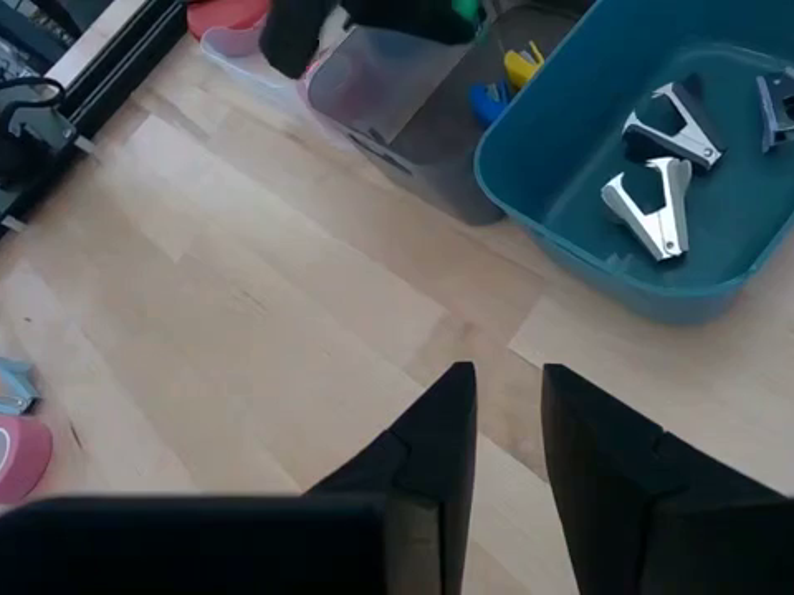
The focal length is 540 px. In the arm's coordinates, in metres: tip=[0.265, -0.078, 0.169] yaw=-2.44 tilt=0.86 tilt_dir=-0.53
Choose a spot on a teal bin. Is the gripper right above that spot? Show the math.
Teal bin: pixel (642, 43)
Spot straight below the gripper: (621, 481)
Offset right in the image ≈ 0.047 m
Offset up in the image ≈ 0.243 m
Image right, in the arm's axes = (cos(yaw), sin(yaw)) = (cos(-2.44), sin(-2.44)) = (-0.764, -0.645)
Image up, in the arm's axes = (-sin(yaw), cos(yaw)) = (0.645, -0.764)
Move = offset right × image right + offset up × image up = 0.047 × (-0.764, -0.645) + 0.243 × (0.645, -0.764) = (0.121, -0.216) m
New position = tip + move = (0.265, -0.078) + (0.121, -0.216) = (0.386, -0.294) m
Length of the move = √(0.121² + (-0.216)²) = 0.248 m
Lined up (within 0.02 m)? 0.248 ≥ 0.02, so no
